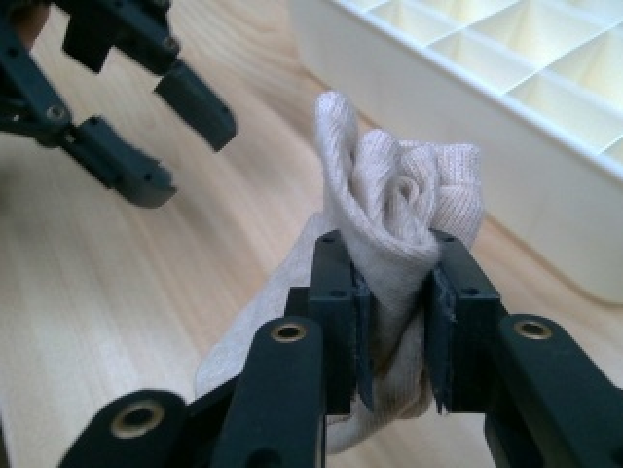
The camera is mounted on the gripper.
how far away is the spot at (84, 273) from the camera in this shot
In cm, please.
Looks like 23.8 centimeters.
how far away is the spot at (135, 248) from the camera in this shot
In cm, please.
Looks like 24.3 centimeters.
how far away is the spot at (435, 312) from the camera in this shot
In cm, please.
Looks like 7.8 centimeters.
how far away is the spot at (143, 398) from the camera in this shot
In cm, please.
Looks like 5.8 centimeters.
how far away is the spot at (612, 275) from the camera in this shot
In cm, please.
Looks like 16.6 centimeters.
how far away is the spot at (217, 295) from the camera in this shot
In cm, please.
Looks like 21.9 centimeters.
